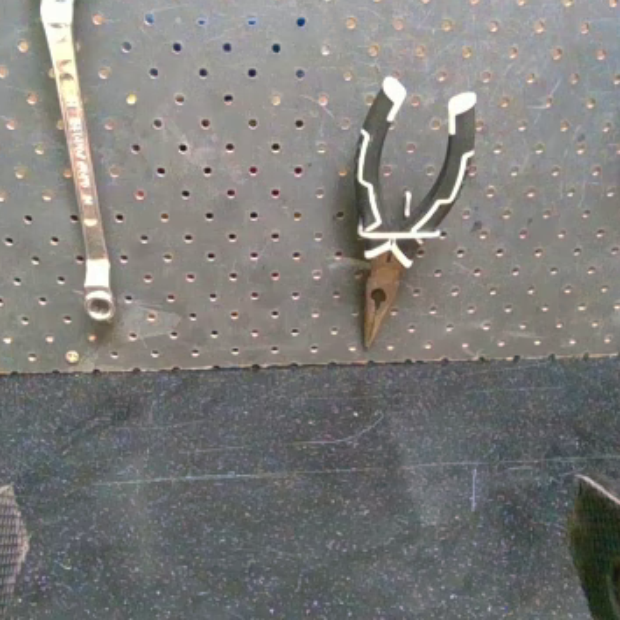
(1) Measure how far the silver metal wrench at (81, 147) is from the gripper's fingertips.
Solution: 10.3 inches
